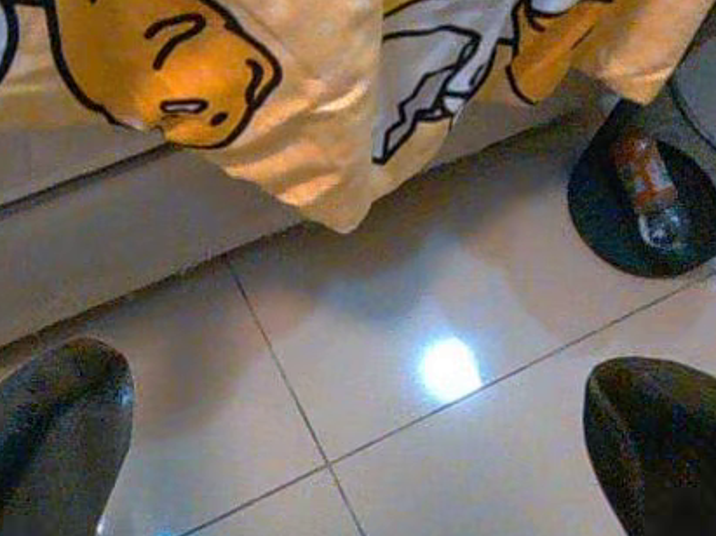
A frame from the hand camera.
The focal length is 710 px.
Does the point at (567, 317) appear deeper in the image than the point at (61, 380)? (Y/N) -> Y
Of the point at (708, 488) and the point at (263, 70), which is a longer way from the camera? -> the point at (263, 70)
whats closer to the camera the point at (272, 484) or the point at (551, 164) -> the point at (272, 484)
How far apart, point to point, are the point at (708, 488) and the point at (263, 70)? Report lengths in m. -> approximately 0.361 metres
Can you tell if the point at (378, 322) is more than 0.4 metres away from the camera? (Y/N) -> Y
I want to know how far the point at (378, 322) is from the point at (61, 380). Report lengths in m. -> approximately 0.722 metres
